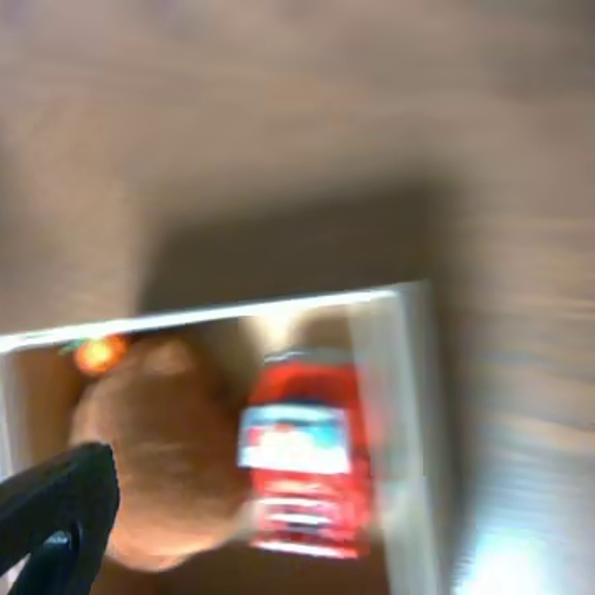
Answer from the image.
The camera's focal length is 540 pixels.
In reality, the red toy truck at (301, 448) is 6 cm wide.
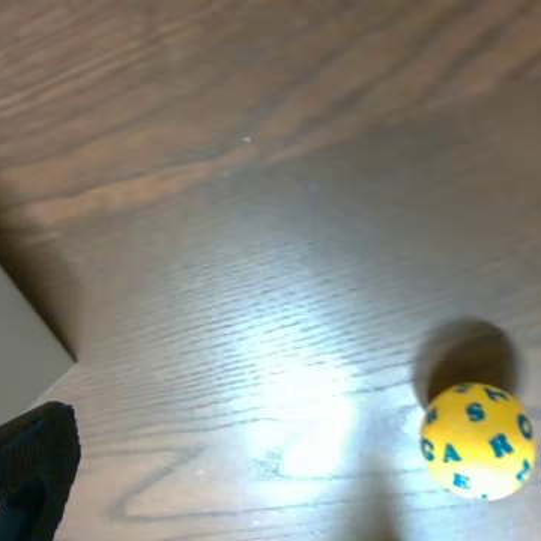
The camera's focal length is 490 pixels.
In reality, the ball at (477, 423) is 6 cm wide.
